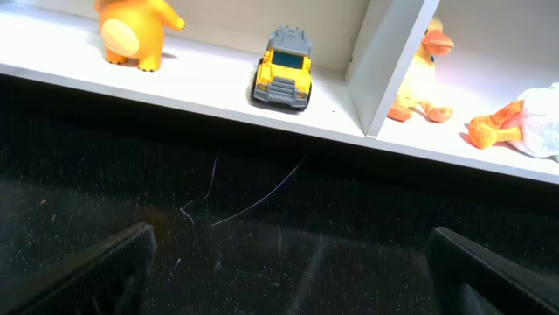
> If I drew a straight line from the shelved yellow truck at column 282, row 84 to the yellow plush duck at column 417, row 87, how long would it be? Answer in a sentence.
Going straight from the shelved yellow truck at column 282, row 84 to the yellow plush duck at column 417, row 87 covers 181 millimeters.
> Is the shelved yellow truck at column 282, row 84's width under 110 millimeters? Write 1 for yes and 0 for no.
1
